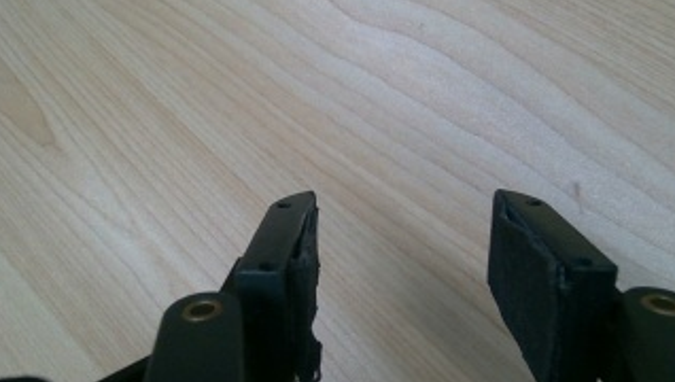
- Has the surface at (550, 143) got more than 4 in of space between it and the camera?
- yes
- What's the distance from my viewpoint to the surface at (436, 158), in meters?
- 0.147 m
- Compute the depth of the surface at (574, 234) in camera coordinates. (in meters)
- 0.076 m
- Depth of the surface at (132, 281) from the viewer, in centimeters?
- 15.7 cm
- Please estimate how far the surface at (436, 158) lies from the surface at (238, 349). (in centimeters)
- 10.2 cm
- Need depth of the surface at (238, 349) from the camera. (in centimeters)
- 6.0 cm
